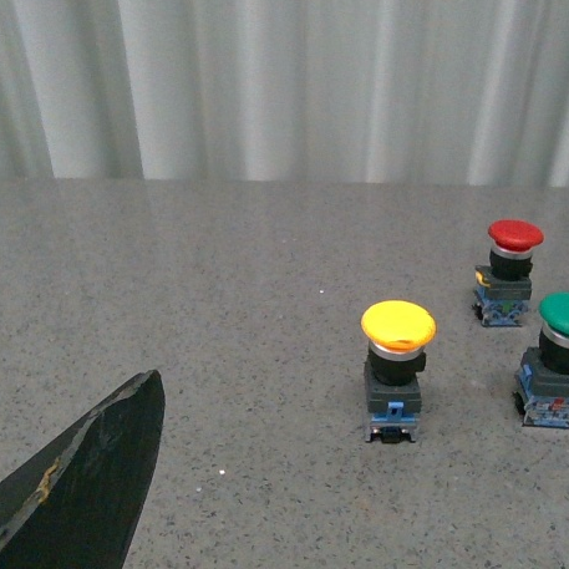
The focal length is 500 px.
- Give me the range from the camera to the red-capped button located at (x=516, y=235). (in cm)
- 34.8 centimetres
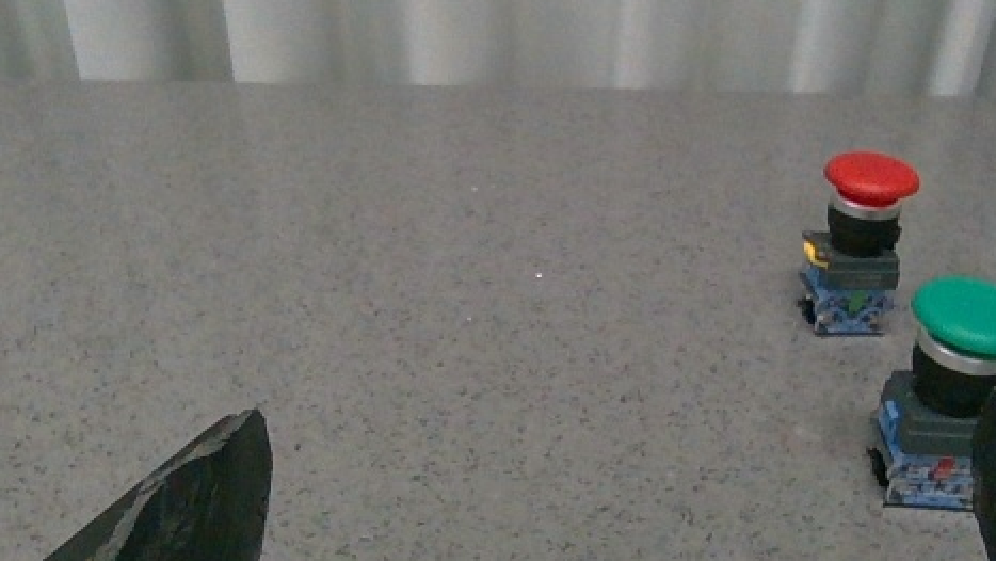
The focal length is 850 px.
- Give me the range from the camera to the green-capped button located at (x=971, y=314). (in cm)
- 26.3 centimetres
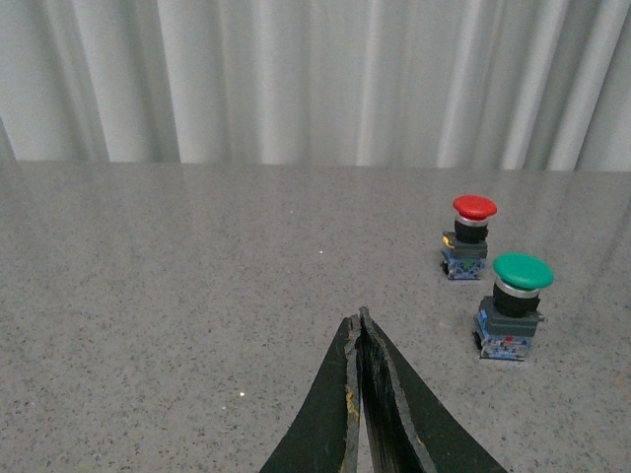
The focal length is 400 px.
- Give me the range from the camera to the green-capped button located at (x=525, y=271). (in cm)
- 26.1 centimetres
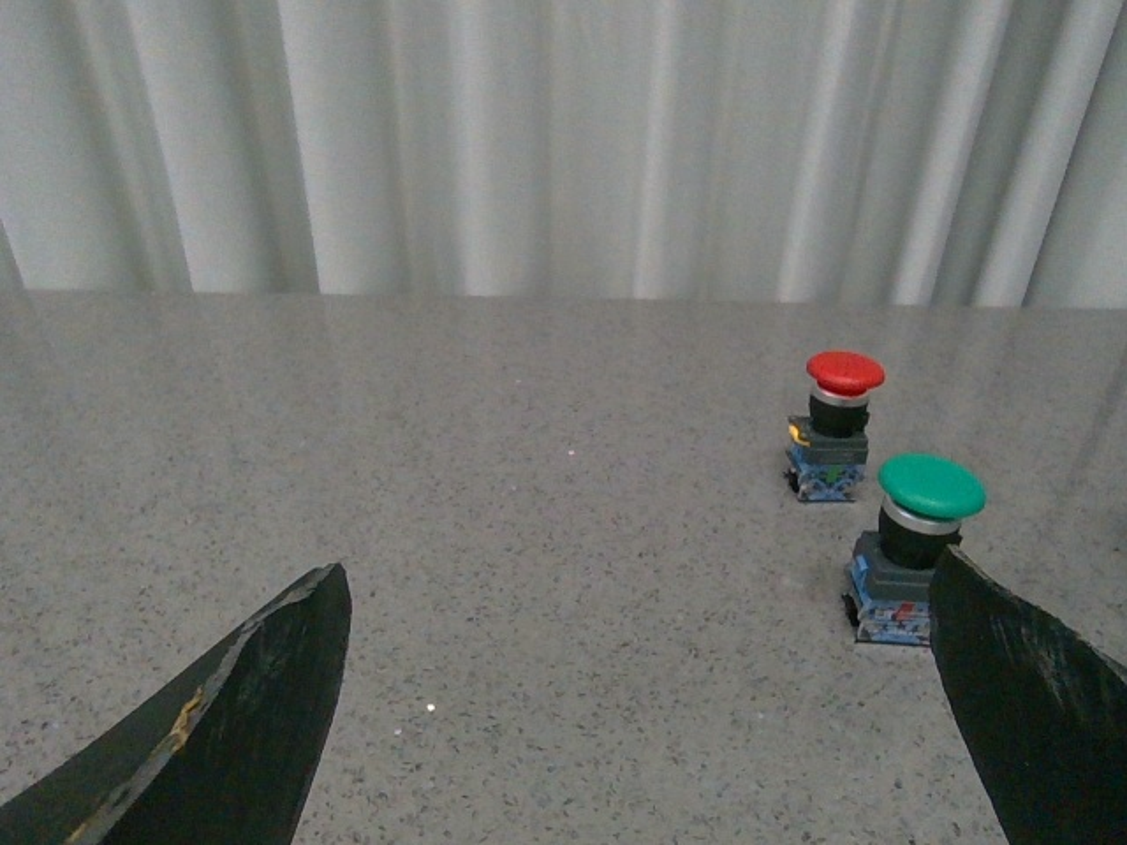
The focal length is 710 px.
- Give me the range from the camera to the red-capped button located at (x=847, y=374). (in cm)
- 34.8 centimetres
